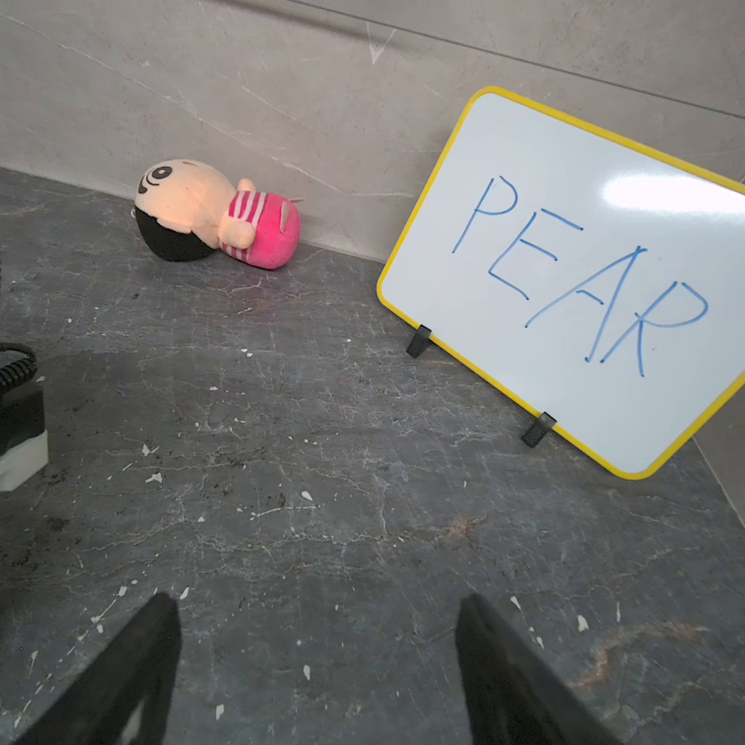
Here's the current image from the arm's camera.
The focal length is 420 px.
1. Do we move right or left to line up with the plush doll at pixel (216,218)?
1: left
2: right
1
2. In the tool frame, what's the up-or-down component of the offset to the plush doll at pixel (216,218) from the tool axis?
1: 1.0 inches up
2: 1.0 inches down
1
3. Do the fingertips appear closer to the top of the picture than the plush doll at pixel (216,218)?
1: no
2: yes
1
